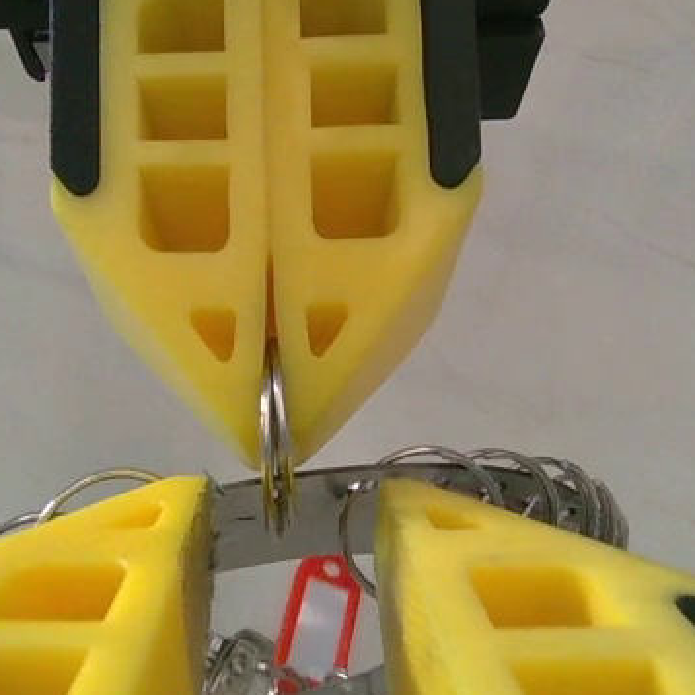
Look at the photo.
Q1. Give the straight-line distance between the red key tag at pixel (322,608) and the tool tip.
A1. 173 mm

